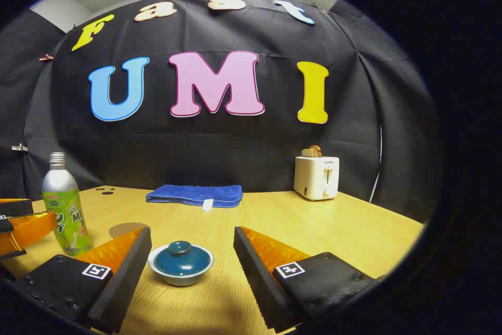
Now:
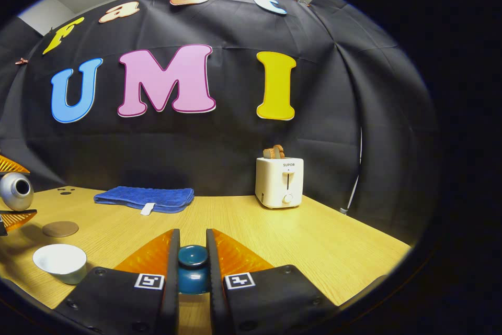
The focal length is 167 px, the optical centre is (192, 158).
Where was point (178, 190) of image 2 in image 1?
[227, 187]
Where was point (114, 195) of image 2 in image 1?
[167, 193]
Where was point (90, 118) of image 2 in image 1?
[136, 116]
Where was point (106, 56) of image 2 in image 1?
[153, 55]
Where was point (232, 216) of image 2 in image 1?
[285, 207]
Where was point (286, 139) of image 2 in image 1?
[319, 140]
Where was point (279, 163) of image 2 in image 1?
[321, 161]
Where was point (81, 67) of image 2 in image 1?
[125, 65]
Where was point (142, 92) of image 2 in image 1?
[196, 94]
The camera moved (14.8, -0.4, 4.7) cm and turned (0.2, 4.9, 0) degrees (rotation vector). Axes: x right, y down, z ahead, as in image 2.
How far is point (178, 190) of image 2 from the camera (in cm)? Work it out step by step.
Match in image 1: (227, 187)
Lens distortion: too large to triangulate
Estimated depth ≈ 66.7 cm
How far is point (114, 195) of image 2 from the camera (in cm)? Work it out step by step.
Match in image 1: (167, 193)
Lens distortion: too large to triangulate
Estimated depth ≈ 58.6 cm
